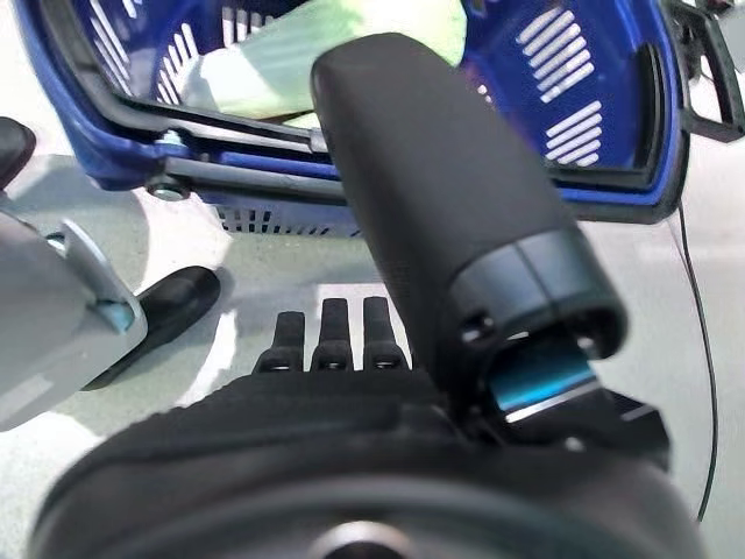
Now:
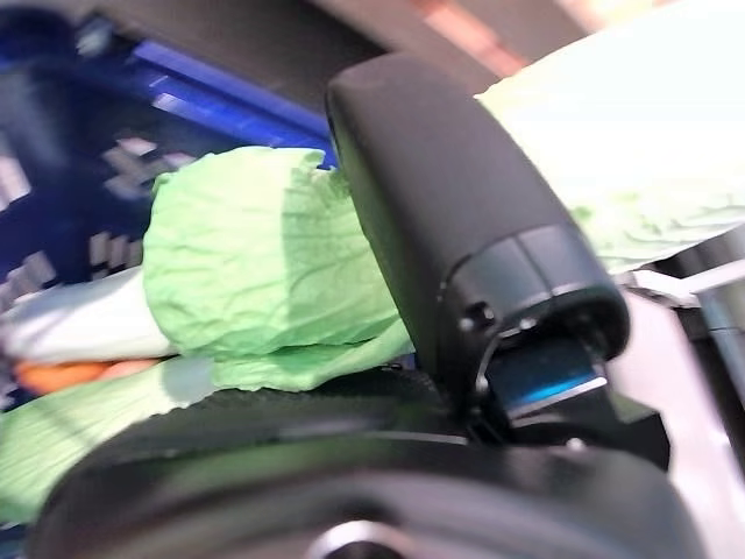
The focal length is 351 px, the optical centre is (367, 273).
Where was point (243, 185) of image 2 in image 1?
out of view
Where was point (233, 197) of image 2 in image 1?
out of view
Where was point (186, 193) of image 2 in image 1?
out of view
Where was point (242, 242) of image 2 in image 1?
out of view
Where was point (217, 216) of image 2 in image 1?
out of view
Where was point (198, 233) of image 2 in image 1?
out of view
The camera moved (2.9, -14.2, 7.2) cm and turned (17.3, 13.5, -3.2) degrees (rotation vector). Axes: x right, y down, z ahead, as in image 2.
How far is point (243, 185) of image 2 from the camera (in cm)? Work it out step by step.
In image 1: out of view, so can't triangulate
Depth: about 11.2 cm
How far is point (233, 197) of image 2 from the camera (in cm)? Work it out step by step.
In image 1: out of view, so can't triangulate
Depth: about 11.1 cm
